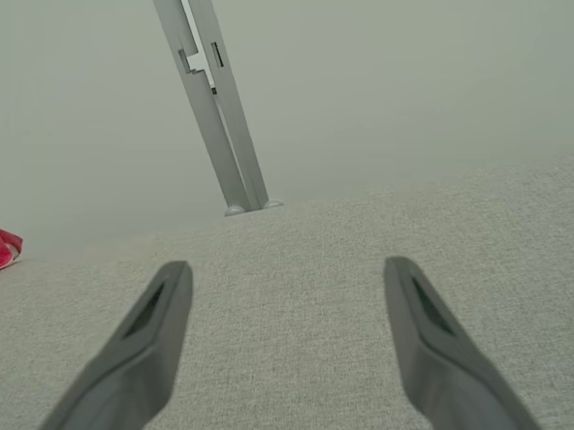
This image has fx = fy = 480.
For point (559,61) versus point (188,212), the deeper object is point (188,212).
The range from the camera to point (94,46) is 72 cm.
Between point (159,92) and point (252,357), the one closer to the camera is point (252,357).
